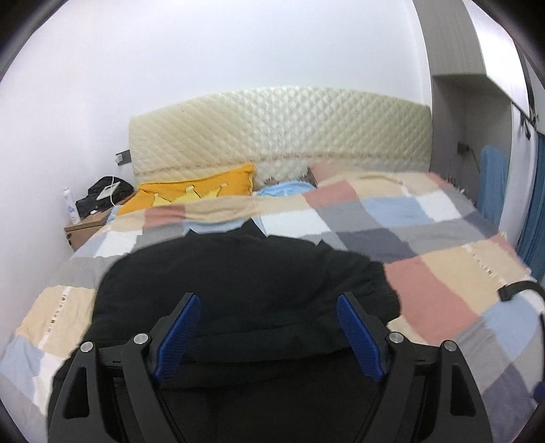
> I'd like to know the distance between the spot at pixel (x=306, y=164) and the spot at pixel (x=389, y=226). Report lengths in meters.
0.545 m
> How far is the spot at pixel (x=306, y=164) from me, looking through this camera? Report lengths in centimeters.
97.6 cm
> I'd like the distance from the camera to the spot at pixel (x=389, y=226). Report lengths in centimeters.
58.4 cm
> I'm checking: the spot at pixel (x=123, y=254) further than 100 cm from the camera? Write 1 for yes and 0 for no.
0
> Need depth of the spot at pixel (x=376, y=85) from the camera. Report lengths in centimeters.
82.3 cm
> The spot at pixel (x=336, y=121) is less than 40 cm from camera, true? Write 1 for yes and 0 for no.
0
